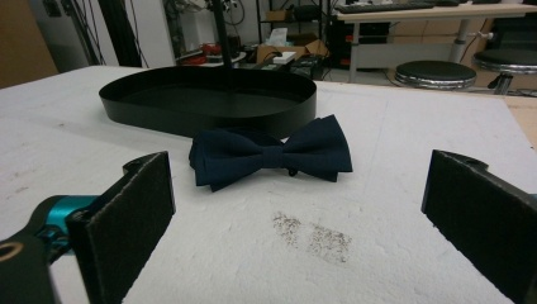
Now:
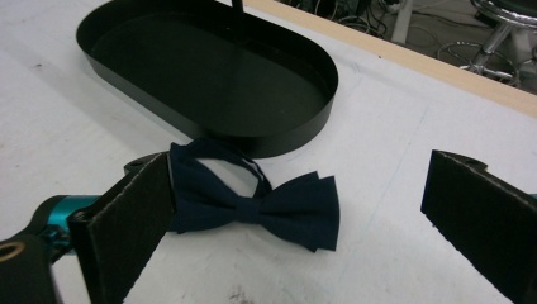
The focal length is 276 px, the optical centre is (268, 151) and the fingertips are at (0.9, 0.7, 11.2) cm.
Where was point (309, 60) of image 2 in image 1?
[290, 89]
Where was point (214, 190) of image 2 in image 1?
[242, 144]
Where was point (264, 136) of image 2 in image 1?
[272, 113]
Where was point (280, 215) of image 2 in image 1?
[301, 152]
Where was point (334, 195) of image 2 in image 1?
[339, 127]
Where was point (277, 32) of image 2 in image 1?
[261, 74]
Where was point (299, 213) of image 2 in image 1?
[315, 148]
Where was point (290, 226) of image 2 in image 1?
[311, 157]
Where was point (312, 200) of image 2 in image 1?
[322, 135]
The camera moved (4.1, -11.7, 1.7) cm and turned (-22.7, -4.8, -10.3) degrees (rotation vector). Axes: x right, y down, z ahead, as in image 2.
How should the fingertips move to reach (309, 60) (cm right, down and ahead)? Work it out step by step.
In image 1: (290, 89)
Lens distortion: small
Without the rotation = (290, 89) rotated by (22.7, 4.8, 10.3) degrees = (345, -37)
Disparity in y = -37 - 60 = -97 px
Pixels from centre = -37 - 151 = -188 px
Depth = (focal length * move down - pixels from centre * move ahead) / disparity = (276 * (-11.7) - (-188) * 1.7) / (-97) = (-3229.2 - (-319.6)) / (-97) = -2909.6 / (-97) = 30.0 cm
Right of the camera = (x - centre x) * depth / focal length = (309 - 268) * 30.0 / 276 = 4.5 cm
Down from the camera = (y - centre y) * depth / focal length = (60 - 151) * 30.0 / 276 = -9.9 cm
Offset = (right, down, depth) - fingertips = (4.5, -9.9, 30.0) - (0.9, 0.7, 11.2) = (3.6, -10.6, 18.8) cm
If I closed now, would that point be between the fingertips? no
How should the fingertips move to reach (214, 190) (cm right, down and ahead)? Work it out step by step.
In image 1: (242, 144)
Lens distortion: small
Without the rotation = (242, 144) rotated by (22.7, 4.8, 10.3) degrees = (276, 25)
Disparity in y = 25 - 190 = -165 px
Pixels from centre = 25 - 151 = -126 px
Depth = (focal length * move down - pixels from centre * move ahead) / disparity = (276 * (-11.7) - (-126) * 1.7) / (-165) = (-3229.2 - (-214.2)) / (-165) = -3015 / (-165) = 18.3 cm
Right of the camera = (x - centre x) * depth / focal length = (214 - 268) * 18.3 / 276 = -3.6 cm
Down from the camera = (y - centre y) * depth / focal length = (190 - 151) * 18.3 / 276 = 2.6 cm
Offset = (right, down, depth) - fingertips = (-3.6, 2.6, 18.3) - (0.9, 0.7, 11.2) = (-4.5, 1.9, 7.1) cm
If I closed now, would that point be between the fingertips? no
